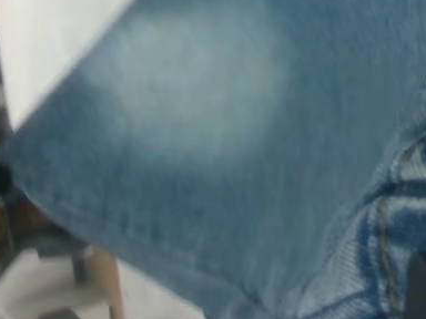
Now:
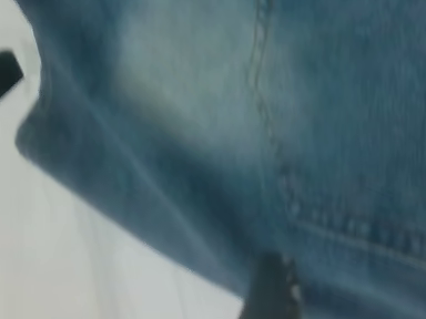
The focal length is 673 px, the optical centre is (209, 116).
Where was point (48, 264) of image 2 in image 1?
out of view
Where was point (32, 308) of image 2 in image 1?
out of view
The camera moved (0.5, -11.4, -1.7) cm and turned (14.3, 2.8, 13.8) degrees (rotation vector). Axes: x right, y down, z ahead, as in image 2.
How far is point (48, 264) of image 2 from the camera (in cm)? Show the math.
Same point in image 1: out of view, so can't triangulate
Depth ≈ 55.4 cm
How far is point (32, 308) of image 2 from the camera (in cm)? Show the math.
Same point in image 1: out of view, so can't triangulate
Depth ≈ 61.5 cm
